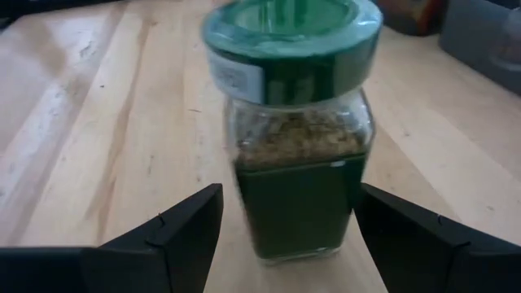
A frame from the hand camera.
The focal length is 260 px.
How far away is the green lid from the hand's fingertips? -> 65 millimeters
